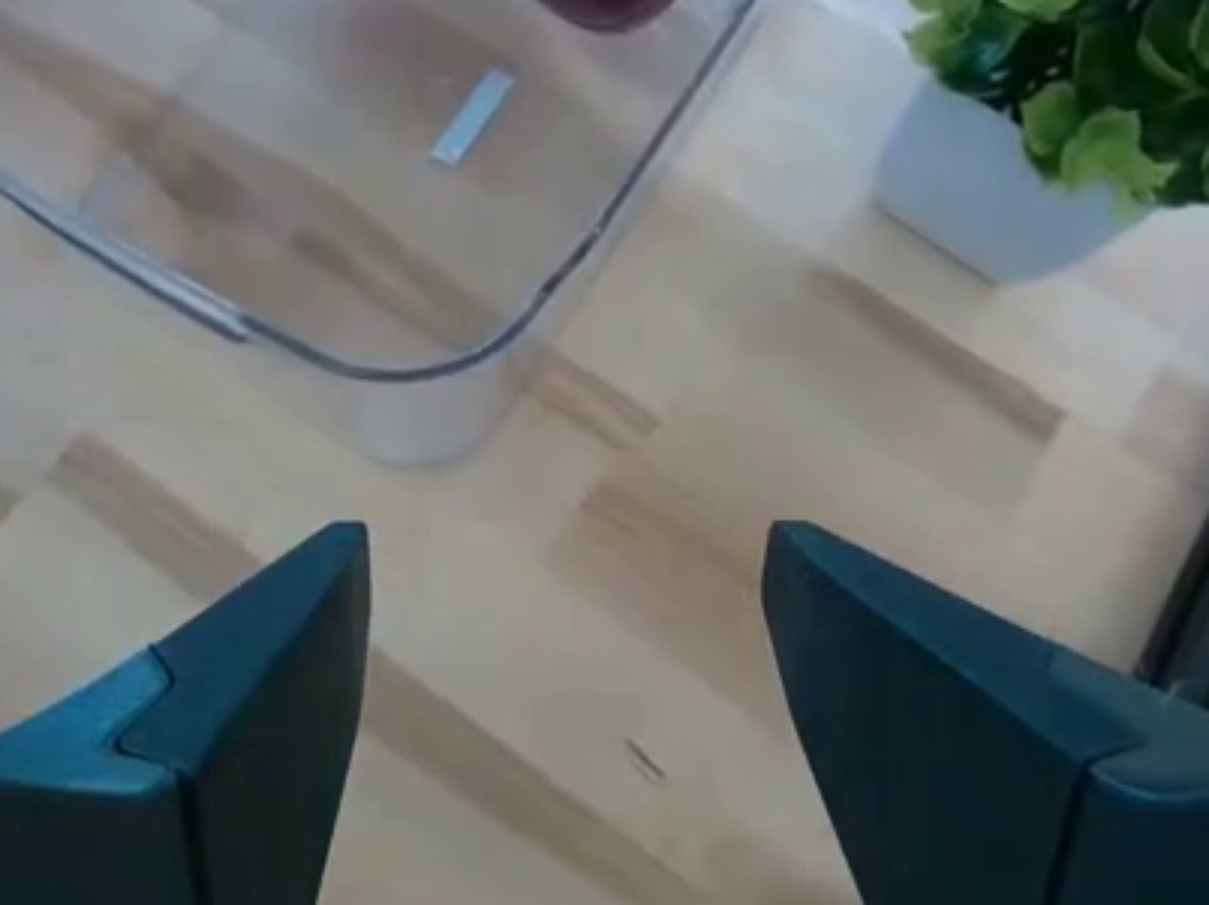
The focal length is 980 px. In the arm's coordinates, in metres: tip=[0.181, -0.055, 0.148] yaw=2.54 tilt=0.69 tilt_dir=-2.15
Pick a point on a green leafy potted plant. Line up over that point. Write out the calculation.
Green leafy potted plant: at (1180, 16)
Going straight down, the gripper lands at: (549, 681)
Offset right in the picture ≈ 0.136 m
Offset up in the picture ≈ 0.132 m
Picture right, in the arm's axes = (cos(yaw), sin(yaw)) = (cos(2.54), sin(2.54)) = (-0.824, 0.566)
Picture up, in the arm's axes = (-sin(yaw), cos(yaw)) = (-0.566, -0.824)
Move = offset right * picture right + offset up * picture up = 0.136 * (-0.824, 0.566) + 0.132 * (-0.566, -0.824) = (-0.187, -0.032) m
Goal = tip + move = (0.181, -0.055) + (-0.187, -0.032) = (-0.006, -0.087) m
Distance to move = sqrt((-0.187)^2 + (-0.032)^2) = 0.190 m
Lined up before the move (within 0.02 m)? 0.190 >= 0.02, so no
